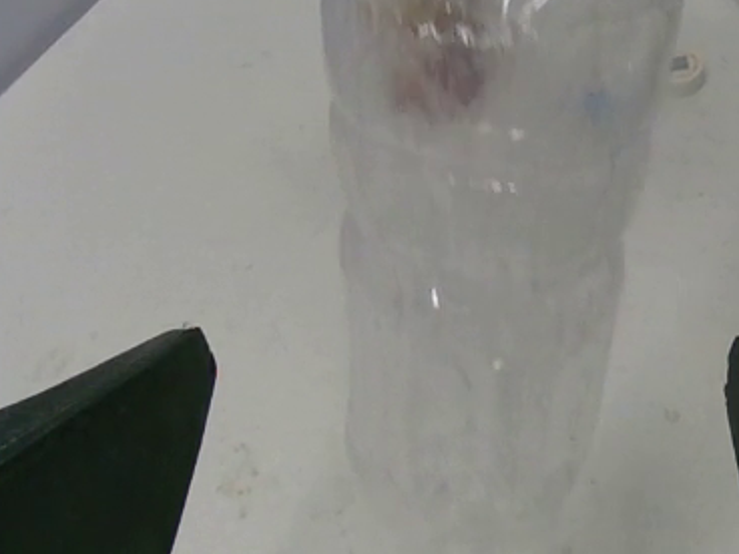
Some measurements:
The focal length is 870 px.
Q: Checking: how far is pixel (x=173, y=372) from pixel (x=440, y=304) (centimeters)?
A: 6.1 centimetres.
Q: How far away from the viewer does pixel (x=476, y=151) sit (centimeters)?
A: 15.1 centimetres.
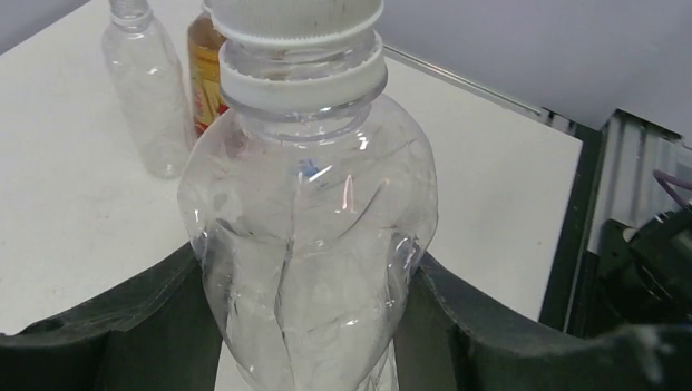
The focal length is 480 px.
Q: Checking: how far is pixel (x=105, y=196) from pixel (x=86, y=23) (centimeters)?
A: 29.9 centimetres.
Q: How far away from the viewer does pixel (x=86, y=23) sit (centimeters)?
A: 63.6 centimetres.
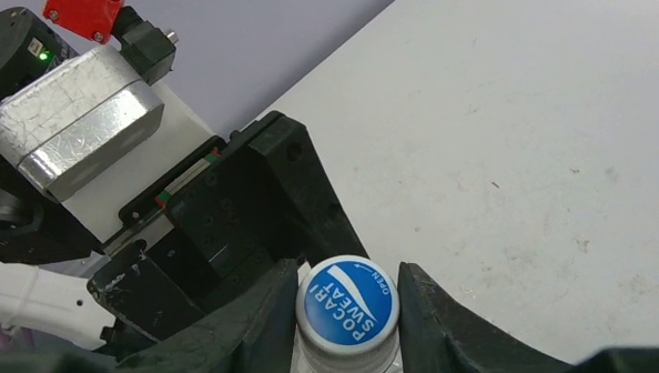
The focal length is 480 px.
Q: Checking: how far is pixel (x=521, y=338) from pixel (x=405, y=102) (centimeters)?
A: 37.4 centimetres.
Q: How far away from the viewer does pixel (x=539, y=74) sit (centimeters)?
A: 64.8 centimetres.
